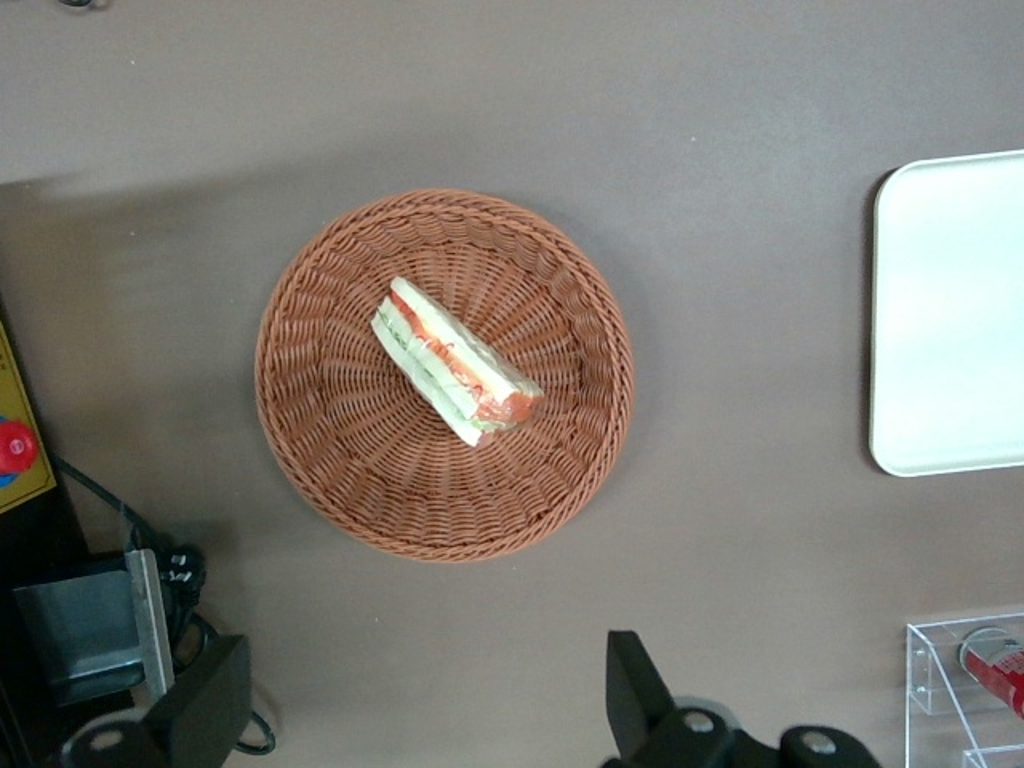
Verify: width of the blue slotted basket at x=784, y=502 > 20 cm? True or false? Not in frame
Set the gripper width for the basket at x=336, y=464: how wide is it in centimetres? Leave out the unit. 29.2
